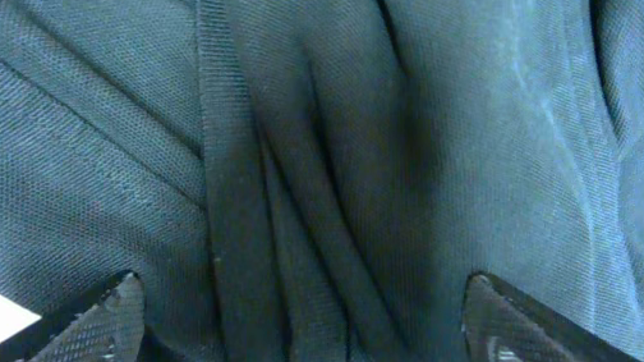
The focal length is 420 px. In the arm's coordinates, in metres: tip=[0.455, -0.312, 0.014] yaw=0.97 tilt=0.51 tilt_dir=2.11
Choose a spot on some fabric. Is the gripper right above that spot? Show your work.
Fabric: at (303, 113)
Spot straight below the gripper: (292, 278)
Gap right in the image ≈ 0.002 m
Gap up in the image ≈ 0.043 m
Image right, in the arm's axes = (cos(yaw), sin(yaw)) = (cos(0.97), sin(0.97)) = (0.565, 0.825)
Image up, in the arm's axes = (-sin(yaw), cos(yaw)) = (-0.825, 0.565)
Move = gap right × image right + gap up × image up = 0.002 × (0.565, 0.825) + 0.043 × (-0.825, 0.565) = (-0.034, 0.026) m
New position = tip + move = (0.455, -0.312) + (-0.034, 0.026) = (0.421, -0.286) m
Length of the move = √((-0.034)² + 0.026²) = 0.043 m
Lined up (within 0.02 m)? 0.043 ≥ 0.02, so no
